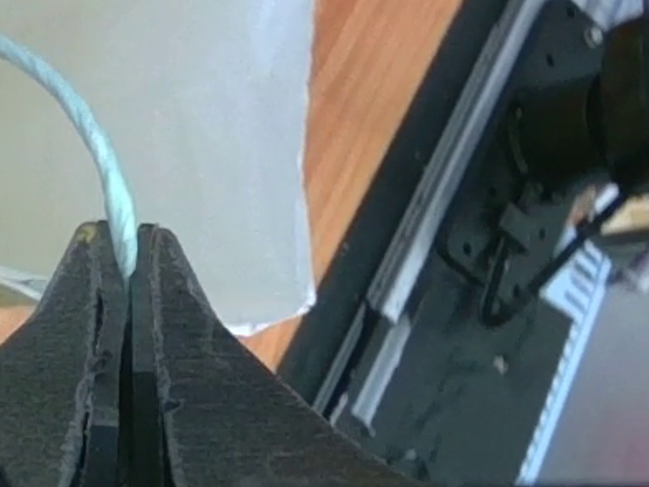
How far from the camera would you say pixel (641, 100) is? A rough figure will do.
55 centimetres
Tell me the distance from the viewpoint to pixel (295, 237). A rough figure will do.
23 centimetres
How far is pixel (439, 196) from where the picture was taken? A rough figure will do.
62 centimetres
Which one is farther, camera-wise: pixel (341, 57) or pixel (229, 199)?
Pixel (341, 57)
Check whether the distance from the camera to pixel (396, 229) exceeds 28 centimetres. Answer yes or no.
Yes
how far away is pixel (600, 350) from the camera in this shot
A rough figure will do.
67 centimetres
